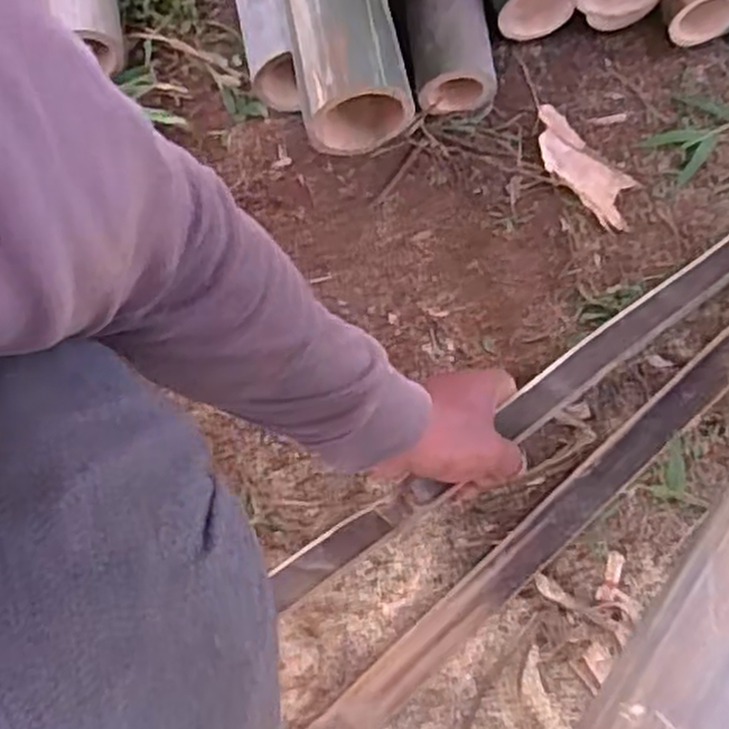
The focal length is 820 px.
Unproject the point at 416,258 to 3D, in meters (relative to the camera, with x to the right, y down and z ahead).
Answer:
(0.042, -0.088, 0.686)

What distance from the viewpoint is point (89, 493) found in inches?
8.94

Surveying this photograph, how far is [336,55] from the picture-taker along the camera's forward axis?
55.5 centimetres

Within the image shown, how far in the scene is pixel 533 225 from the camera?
2.298 ft

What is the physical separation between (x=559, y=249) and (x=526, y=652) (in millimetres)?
321

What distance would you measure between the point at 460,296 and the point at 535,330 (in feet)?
0.216

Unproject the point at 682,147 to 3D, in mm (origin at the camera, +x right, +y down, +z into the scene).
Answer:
(274, -188, 728)

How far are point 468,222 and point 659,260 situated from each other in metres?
0.158

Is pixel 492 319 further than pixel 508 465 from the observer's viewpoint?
Yes

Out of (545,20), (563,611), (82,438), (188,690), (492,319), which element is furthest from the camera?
(545,20)

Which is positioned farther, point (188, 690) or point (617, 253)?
point (617, 253)

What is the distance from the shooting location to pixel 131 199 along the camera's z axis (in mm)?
232

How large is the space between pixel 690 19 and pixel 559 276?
261 millimetres

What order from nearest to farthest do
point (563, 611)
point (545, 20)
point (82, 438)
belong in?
point (82, 438) → point (563, 611) → point (545, 20)

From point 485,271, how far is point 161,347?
37.5 cm

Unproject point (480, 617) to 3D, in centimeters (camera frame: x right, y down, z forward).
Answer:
(8.3, 18.1, 59.1)

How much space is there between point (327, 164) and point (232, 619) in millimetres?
539

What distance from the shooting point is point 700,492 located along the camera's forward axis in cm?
62.3

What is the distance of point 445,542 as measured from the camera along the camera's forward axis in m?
0.614

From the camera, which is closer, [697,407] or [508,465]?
[508,465]

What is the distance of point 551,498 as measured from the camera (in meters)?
0.603

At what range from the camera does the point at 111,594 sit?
207 mm

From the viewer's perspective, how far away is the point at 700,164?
2.368 feet
